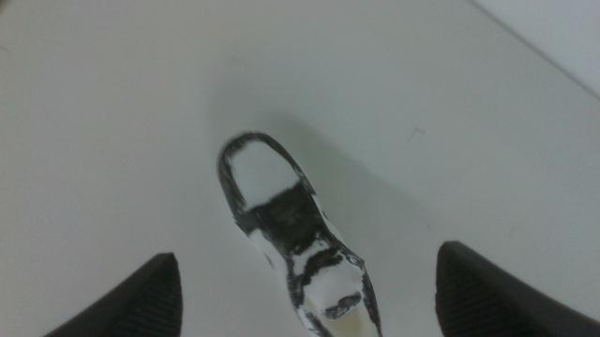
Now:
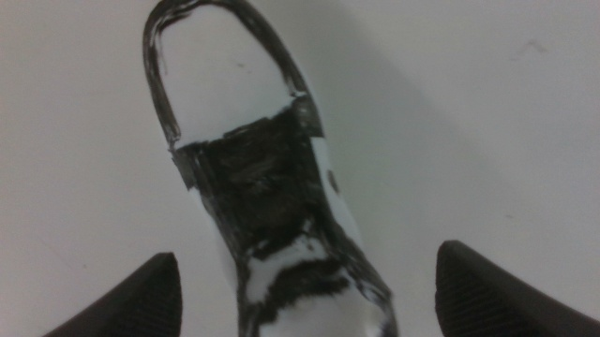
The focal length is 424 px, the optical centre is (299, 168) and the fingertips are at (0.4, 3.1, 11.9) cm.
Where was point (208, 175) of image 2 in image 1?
[265, 220]
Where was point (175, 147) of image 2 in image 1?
[244, 210]
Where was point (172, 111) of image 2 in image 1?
[241, 193]
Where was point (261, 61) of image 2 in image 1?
[282, 162]
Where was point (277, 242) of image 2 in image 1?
[304, 245]
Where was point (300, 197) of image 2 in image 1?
[311, 222]
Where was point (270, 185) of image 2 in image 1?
[295, 219]
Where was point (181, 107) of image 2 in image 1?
[245, 190]
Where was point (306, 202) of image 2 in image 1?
[314, 224]
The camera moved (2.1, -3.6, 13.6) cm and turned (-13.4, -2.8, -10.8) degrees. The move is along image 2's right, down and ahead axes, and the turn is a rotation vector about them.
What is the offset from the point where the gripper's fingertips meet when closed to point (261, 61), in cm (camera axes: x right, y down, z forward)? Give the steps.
In image 1: (282, 162)
Lens distortion: small
Corrected for the turn = (282, 162) rotated by (13.4, 2.8, 10.8) degrees = (314, 60)
Shift in x = 314 - 261 = 53 px
Pixels from centre = 314 - 299 = 15 px
Depth = (focal length * move right - pixels from centre * move ahead) / shift = (424 * 2.1 - 15 * 13.6) / 53 = (890.4 - 204) / 53 = 686.4 / 53 = 13.0 cm
Right of the camera = (x - centre x) * depth / focal length = (261 - 299) * 13.0 / 424 = -1.2 cm
Down from the camera = (y - centre y) * depth / focal length = (61 - 168) * 13.0 / 424 = -3.3 cm
Offset = (right, down, depth) - fingertips = (-1.2, -3.3, 13.0) - (0.4, 3.1, 11.9) = (-1.6, -6.4, 1.1) cm
Is that point where the fingertips would close? no
